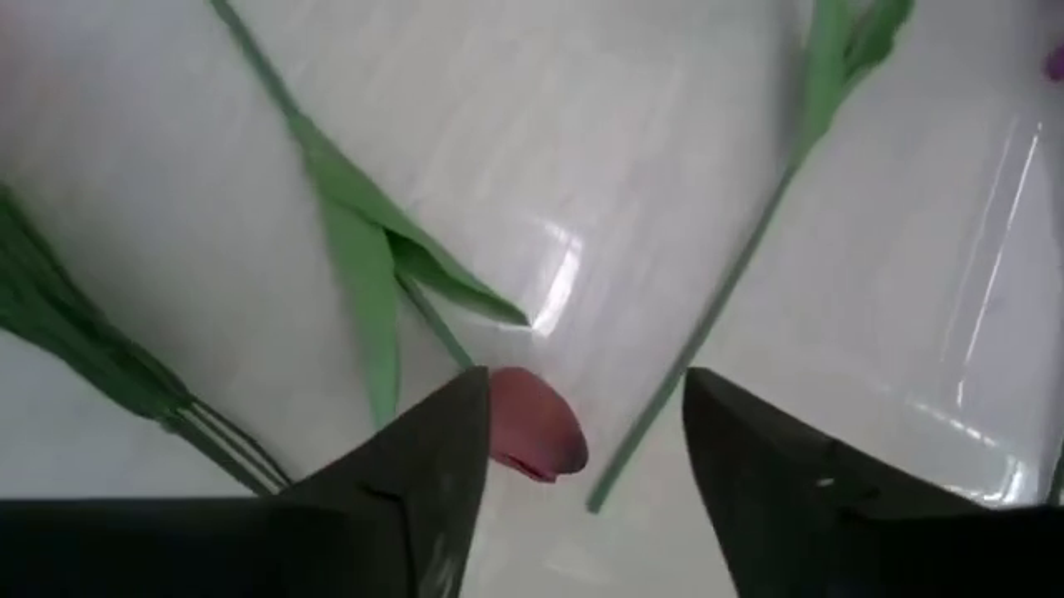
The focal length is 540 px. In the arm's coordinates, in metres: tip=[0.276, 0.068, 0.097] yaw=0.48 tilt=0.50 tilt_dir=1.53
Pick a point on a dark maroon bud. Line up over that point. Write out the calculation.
Dark maroon bud: pixel (536, 426)
Going straight down, the gripper lands at: (503, 369)
Offset right in the image: about 0.008 m
Offset up in the image: about -0.019 m
Image right, in the arm's axes = (cos(yaw), sin(yaw)) = (cos(0.48), sin(0.48)) = (0.887, 0.462)
Image up, in the arm's axes = (-sin(yaw), cos(yaw)) = (-0.462, 0.887)
Move = offset right * image right + offset up * image up = 0.008 * (0.887, 0.462) + (-0.019) * (-0.462, 0.887) = (0.016, -0.013) m
Goal = tip + move = (0.276, 0.068) + (0.016, -0.013) = (0.292, 0.055) m
Length of the move = sqrt(0.016^2 + (-0.013)^2) = 0.021 m
Lined up already (within 0.02 m)? 0.021 >= 0.02, so no
